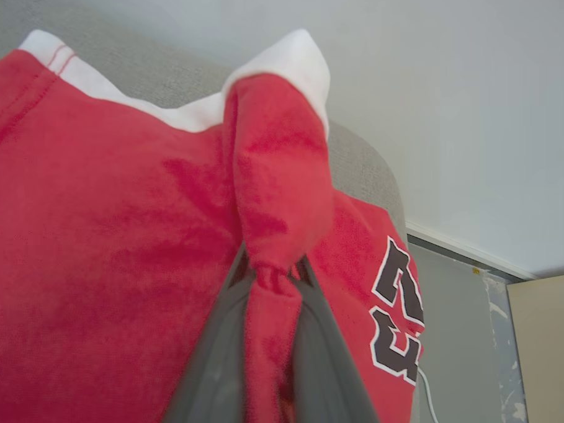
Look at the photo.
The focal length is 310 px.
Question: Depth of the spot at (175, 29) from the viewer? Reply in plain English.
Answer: It's roughly 0.359 metres from the lens.

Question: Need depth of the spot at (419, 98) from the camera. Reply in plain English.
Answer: That's 0.384 metres.

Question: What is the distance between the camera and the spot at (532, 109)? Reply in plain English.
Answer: Depth: 0.371 metres.

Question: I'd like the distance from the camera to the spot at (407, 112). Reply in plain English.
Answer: It's 0.402 metres away.

